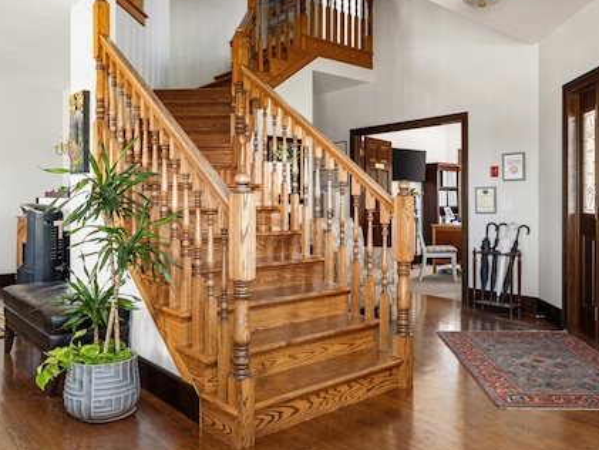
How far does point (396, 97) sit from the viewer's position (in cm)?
633

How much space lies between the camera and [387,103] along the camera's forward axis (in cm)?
642

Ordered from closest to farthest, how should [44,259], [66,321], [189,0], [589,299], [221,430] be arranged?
[221,430] < [66,321] < [589,299] < [44,259] < [189,0]

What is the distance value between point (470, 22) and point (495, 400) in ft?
13.7

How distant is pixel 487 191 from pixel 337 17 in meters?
2.64

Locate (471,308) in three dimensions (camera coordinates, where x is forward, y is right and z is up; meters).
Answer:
(5.55, 1.82, -0.88)

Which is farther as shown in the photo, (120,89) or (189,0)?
(189,0)

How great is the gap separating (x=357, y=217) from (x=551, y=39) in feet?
9.60

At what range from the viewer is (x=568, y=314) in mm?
4584

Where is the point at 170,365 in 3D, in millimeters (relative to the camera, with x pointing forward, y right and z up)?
(2879, -718, -774)

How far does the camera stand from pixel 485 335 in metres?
4.38

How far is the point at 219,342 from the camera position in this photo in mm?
2519

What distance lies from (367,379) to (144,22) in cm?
395

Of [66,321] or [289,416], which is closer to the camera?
[289,416]

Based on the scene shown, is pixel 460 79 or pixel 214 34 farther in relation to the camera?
pixel 214 34

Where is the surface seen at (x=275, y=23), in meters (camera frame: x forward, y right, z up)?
(5.82, -0.28, 2.29)

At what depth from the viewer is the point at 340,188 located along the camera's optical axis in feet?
11.0

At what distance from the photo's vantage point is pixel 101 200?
8.45 ft

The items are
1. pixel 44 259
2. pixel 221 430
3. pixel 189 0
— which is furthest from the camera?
pixel 189 0

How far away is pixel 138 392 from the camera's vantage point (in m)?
2.70

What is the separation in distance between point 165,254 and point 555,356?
2.88 m

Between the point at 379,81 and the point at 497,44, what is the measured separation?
1.54 meters

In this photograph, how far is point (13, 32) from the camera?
461cm
